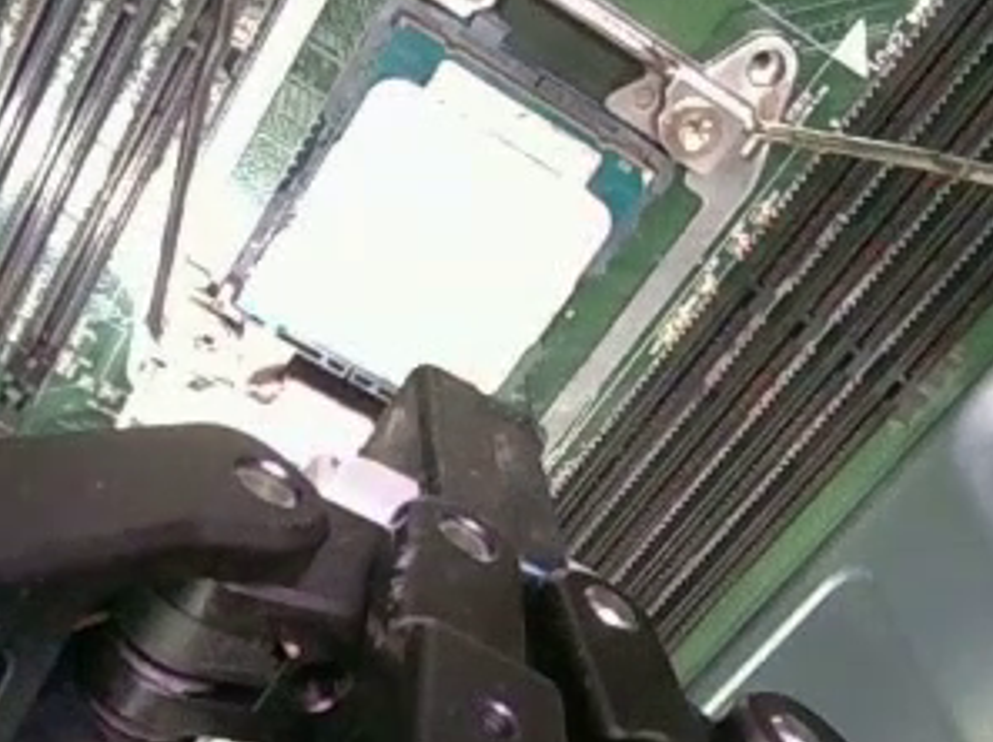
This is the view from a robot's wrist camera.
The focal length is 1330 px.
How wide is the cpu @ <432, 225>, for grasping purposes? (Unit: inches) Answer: It measures about 1.7 in.
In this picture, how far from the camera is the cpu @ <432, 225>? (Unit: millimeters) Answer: Maybe 207 mm.
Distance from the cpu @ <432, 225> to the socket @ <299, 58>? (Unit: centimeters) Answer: I'd say 3.2 cm.
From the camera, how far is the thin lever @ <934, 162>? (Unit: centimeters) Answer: Around 19.8 cm.
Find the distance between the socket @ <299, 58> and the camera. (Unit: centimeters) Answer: Close to 20.1 cm.
